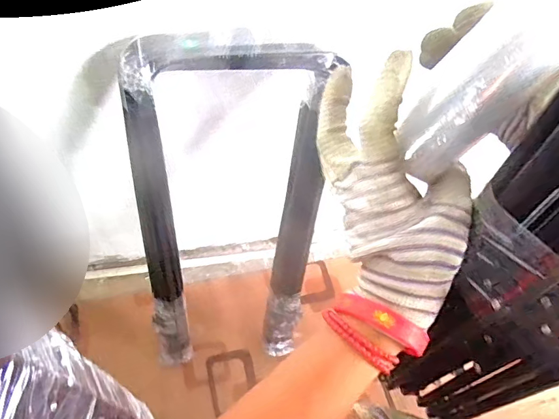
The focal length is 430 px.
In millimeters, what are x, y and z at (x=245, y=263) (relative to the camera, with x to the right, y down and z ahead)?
(-110, 174, 1376)

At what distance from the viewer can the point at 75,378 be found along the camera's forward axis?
0.233 metres

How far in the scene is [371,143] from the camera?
0.234 m

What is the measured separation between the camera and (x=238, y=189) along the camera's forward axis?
1431mm

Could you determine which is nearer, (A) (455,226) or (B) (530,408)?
(A) (455,226)

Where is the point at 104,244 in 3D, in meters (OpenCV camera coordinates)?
(-0.523, 0.104, 1.236)

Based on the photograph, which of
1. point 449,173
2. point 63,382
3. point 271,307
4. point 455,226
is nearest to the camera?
point 63,382

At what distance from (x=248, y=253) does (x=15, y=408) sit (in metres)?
1.257

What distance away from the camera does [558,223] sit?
210 mm

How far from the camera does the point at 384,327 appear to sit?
9.90 inches

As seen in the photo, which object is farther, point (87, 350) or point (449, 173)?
point (87, 350)

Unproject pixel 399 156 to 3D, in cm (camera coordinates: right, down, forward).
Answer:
(6.5, -2.9, 24.0)

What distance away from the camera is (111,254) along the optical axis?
1.260m

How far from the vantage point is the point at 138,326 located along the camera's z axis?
48.40 inches

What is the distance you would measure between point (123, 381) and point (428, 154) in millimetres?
1154

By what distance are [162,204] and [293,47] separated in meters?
0.370

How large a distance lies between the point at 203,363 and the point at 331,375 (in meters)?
1.062

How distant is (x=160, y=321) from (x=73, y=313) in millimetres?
314

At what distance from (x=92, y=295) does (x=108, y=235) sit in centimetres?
18.6

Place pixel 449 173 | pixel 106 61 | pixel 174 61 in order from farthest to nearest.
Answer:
pixel 106 61, pixel 174 61, pixel 449 173

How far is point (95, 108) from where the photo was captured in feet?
2.554

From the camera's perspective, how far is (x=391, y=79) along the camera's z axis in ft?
0.751

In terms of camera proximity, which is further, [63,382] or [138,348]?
[138,348]
